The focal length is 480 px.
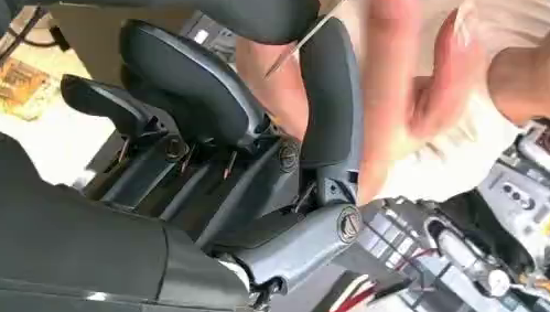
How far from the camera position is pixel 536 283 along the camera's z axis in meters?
1.592

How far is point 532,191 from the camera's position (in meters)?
1.509

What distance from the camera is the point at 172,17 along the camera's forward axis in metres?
0.232

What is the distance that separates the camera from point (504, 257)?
5.224 feet

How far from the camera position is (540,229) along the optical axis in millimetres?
1510

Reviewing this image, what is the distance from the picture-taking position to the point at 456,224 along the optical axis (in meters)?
1.612

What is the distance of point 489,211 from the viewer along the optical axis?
1562 mm

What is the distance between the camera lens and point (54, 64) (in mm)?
497

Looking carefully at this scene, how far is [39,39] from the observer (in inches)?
18.14
